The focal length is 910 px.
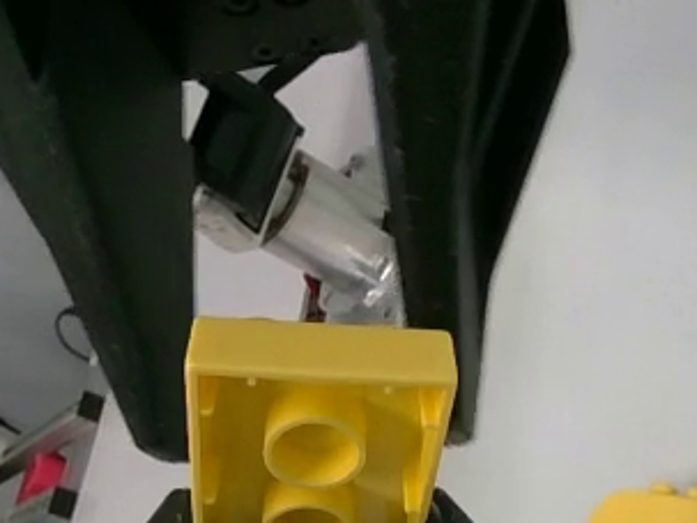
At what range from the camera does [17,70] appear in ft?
0.416

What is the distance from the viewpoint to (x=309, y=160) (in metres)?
0.566

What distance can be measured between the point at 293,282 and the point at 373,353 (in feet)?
1.936

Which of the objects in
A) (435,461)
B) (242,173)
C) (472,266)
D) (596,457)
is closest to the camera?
(435,461)

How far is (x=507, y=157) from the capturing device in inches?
6.11

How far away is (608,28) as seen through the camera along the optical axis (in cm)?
51.7

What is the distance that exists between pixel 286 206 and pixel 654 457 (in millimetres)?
277

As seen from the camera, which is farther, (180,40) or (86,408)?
(86,408)

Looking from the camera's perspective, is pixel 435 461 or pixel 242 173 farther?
pixel 242 173

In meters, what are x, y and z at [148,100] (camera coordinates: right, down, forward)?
(-0.036, -0.028, 0.164)

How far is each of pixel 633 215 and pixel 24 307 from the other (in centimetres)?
132.5

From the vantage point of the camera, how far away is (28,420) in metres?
2.016

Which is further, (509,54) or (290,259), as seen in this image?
(290,259)

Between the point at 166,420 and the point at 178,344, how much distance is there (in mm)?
14

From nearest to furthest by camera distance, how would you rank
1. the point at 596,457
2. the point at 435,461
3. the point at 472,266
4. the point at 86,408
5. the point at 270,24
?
the point at 435,461 < the point at 472,266 < the point at 270,24 < the point at 596,457 < the point at 86,408

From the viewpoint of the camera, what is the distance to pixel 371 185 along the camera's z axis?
63.0cm

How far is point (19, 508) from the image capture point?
0.968 meters

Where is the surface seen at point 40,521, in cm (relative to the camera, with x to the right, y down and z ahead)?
(-32.0, 26.8, 90.3)

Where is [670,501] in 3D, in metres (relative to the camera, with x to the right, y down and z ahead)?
(0.110, 0.081, 0.302)

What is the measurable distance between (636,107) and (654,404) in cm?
16.6

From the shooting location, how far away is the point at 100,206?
13.8 cm

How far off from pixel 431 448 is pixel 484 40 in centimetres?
5.3

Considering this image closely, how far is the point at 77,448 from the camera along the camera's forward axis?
94.6 centimetres
